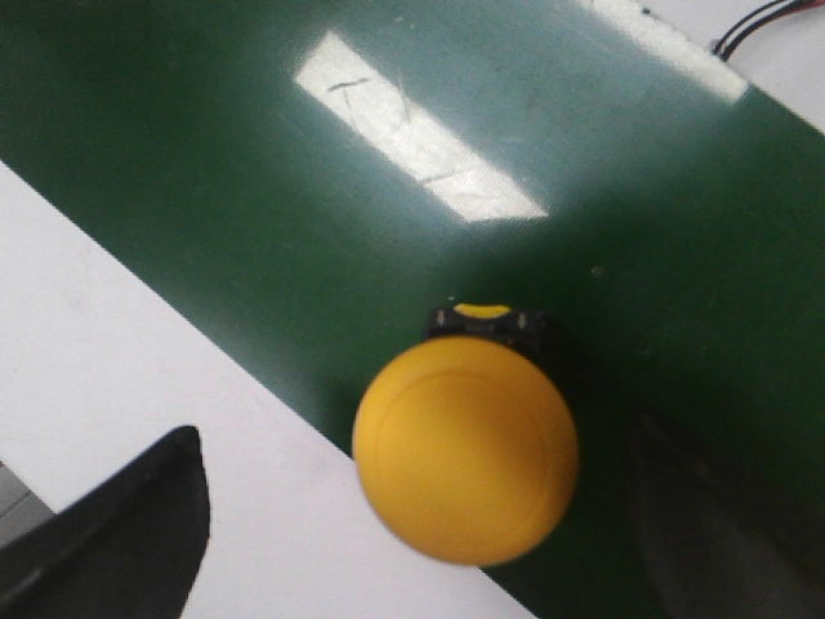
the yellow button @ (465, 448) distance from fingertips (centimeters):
1.4
